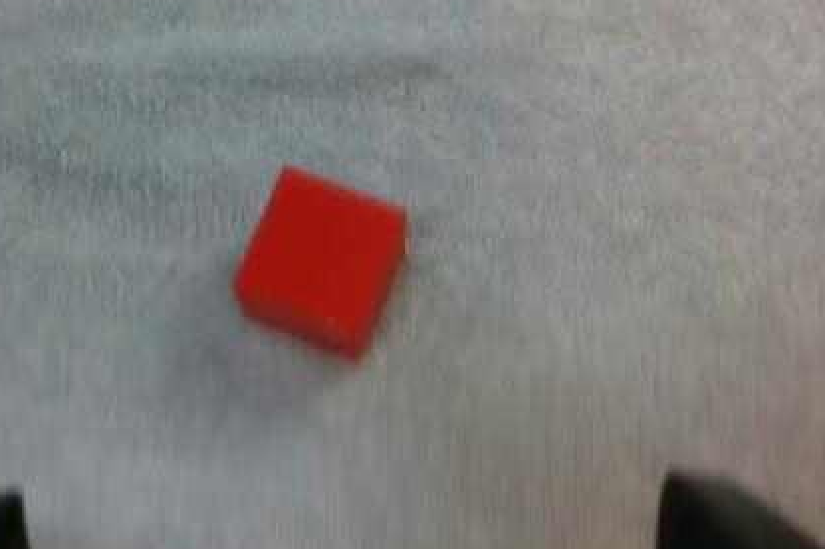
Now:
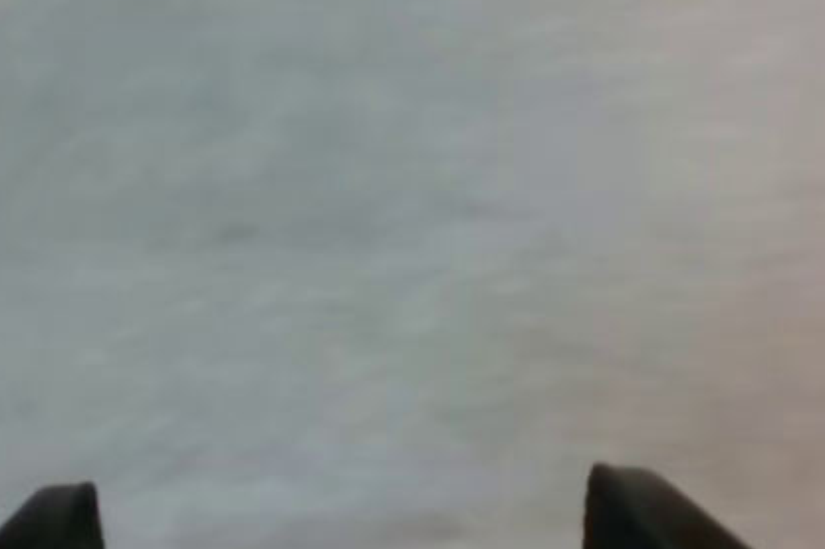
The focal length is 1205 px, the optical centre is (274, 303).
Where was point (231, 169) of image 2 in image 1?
out of view
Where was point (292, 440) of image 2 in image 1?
[277, 9]
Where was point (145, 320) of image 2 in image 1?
out of view
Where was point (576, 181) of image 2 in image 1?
out of view
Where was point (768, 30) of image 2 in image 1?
out of view
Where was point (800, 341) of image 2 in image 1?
out of view
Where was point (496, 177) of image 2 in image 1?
out of view
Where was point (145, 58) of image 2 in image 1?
out of view
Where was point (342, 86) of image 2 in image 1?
out of view
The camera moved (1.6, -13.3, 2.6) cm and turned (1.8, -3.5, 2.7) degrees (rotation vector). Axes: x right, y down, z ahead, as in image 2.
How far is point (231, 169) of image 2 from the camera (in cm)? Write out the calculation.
In image 1: out of view, so can't triangulate
Depth by eye ~ 42.3 cm
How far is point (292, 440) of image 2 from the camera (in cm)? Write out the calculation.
In image 1: (277, 9)
Lens distortion: small
Corrected for the turn = (277, 9) rotated by (-1.8, 3.5, -2.7) degrees = (338, 47)
Disparity in y = 47 - 440 = -393 px
Pixels from centre = 47 - 303 = -256 px
Depth = (focal length * move down - pixels from centre * move ahead) / disparity = (1205 * (-13.3) - (-256) * 2.6) / (-393) = (-16026.5 - (-665.6)) / (-393) = -15360.9 / (-393) = 39.1 cm
